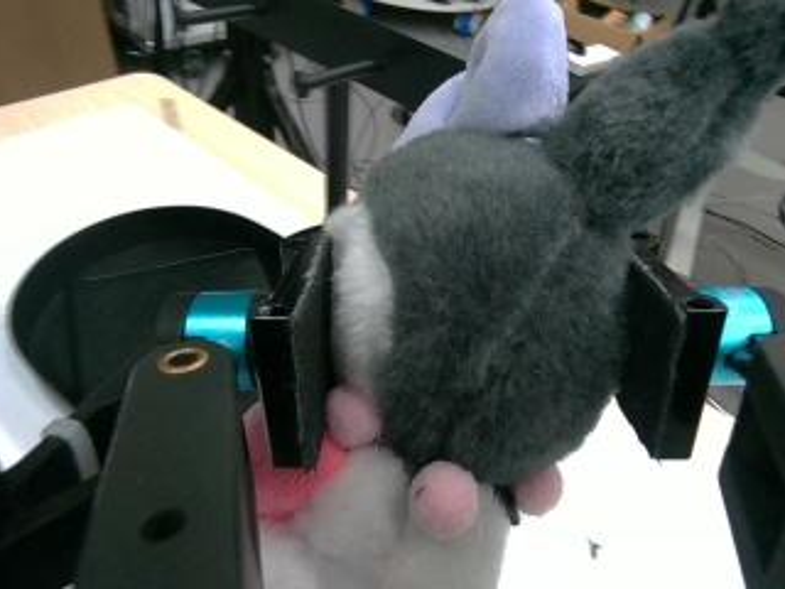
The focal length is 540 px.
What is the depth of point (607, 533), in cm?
26.9
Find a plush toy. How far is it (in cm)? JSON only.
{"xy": [482, 246], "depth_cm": 8.4}
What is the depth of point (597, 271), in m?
0.09
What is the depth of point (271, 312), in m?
0.08
